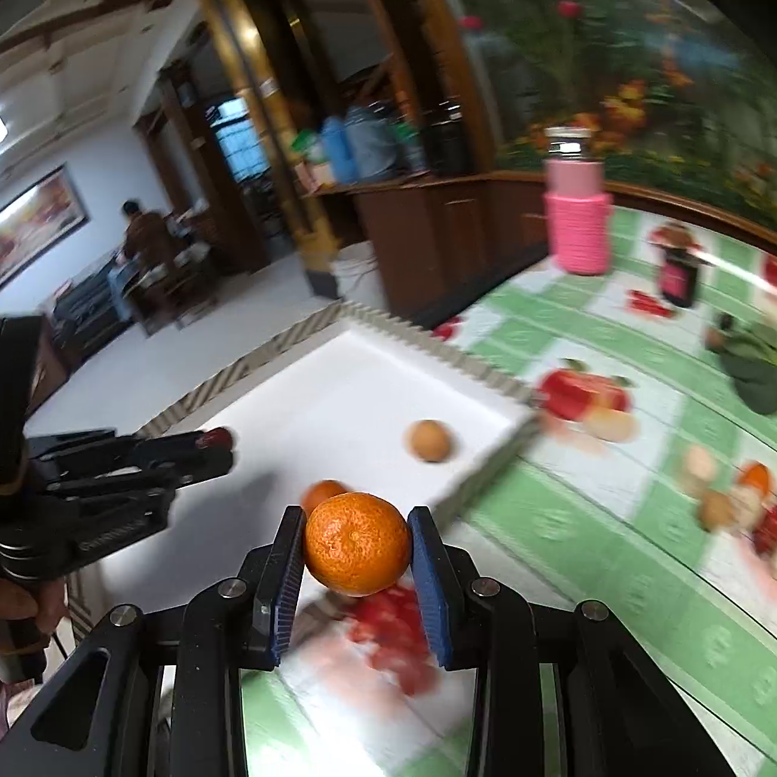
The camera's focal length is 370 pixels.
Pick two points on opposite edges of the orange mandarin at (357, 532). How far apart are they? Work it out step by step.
Actual size ≈ 3.2 cm
Edges: (357, 492), (357, 595)
Size in pixels = 595 − 492 = 103 px
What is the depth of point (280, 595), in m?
0.08
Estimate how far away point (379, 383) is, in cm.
29.9
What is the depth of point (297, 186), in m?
1.75
